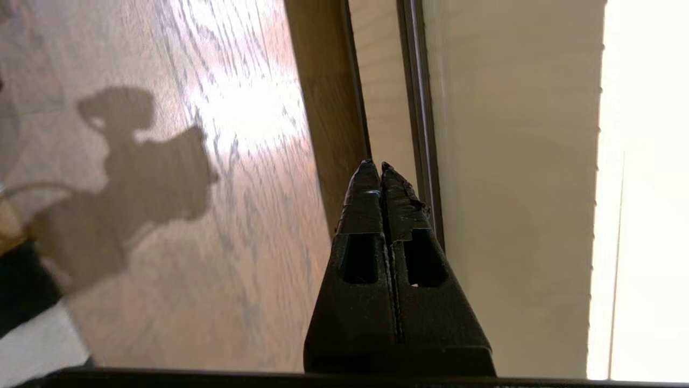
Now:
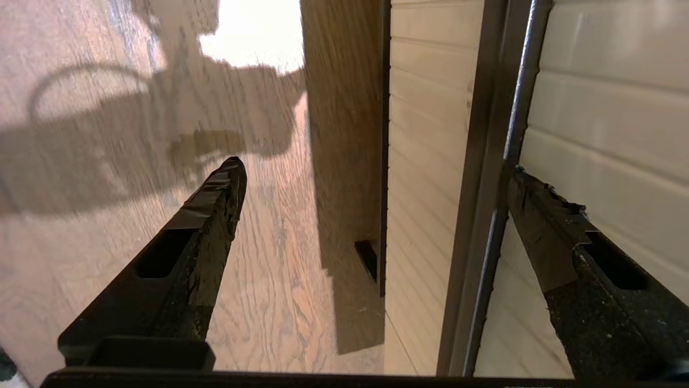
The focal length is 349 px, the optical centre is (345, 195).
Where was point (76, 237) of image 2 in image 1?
[161, 284]
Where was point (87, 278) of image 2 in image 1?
[168, 317]
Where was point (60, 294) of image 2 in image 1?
[148, 332]
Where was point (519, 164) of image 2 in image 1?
[437, 164]
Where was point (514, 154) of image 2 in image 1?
[433, 160]
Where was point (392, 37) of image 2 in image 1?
[366, 118]
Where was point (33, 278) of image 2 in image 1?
[131, 320]
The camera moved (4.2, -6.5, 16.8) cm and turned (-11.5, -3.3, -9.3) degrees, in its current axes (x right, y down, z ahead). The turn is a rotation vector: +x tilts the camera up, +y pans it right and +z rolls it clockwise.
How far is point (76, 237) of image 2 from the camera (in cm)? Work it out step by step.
Same point in image 1: (161, 284)
Lens distortion: small
Without the rotation = (161, 284) rotated by (11.5, 3.3, 9.3) degrees = (184, 183)
Shift in x = 184 - 76 = 108 px
Pixels from centre = 184 - 345 = -161 px
Depth = (focal length · move right - pixels from centre · move ahead) / shift = (349 · 4.2 - (-161) · 16.8) / 108 = (1465.8 - (-2704.8)) / 108 = 4170.6 / 108 = 38.6 cm
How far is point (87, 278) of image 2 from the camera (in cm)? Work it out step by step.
Same point in image 1: (168, 317)
Lens distortion: small
Without the rotation = (168, 317) rotated by (11.5, 3.3, 9.3) degrees = (188, 215)
Shift in x = 188 - 87 = 101 px
Pixels from centre = 188 - 345 = -157 px
Depth = (focal length · move right - pixels from centre · move ahead) / shift = (349 · 4.2 - (-157) · 16.8) / 101 = (1465.8 - (-2637.6)) / 101 = 4103.4 / 101 = 40.6 cm
